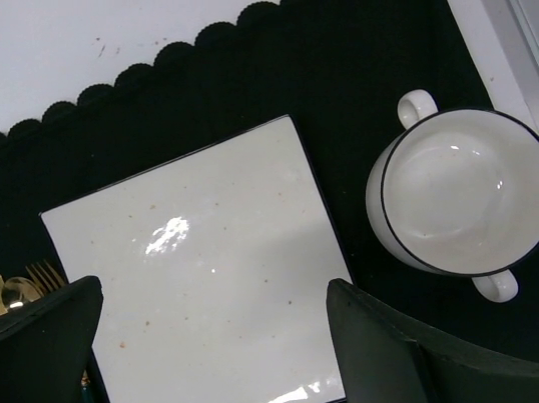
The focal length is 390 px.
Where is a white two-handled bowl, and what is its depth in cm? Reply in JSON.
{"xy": [454, 190], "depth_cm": 27.7}
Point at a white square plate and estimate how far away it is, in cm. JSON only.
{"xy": [198, 270], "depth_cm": 30.7}
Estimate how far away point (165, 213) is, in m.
0.309
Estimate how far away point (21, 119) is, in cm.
34.5
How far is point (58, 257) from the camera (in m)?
0.321
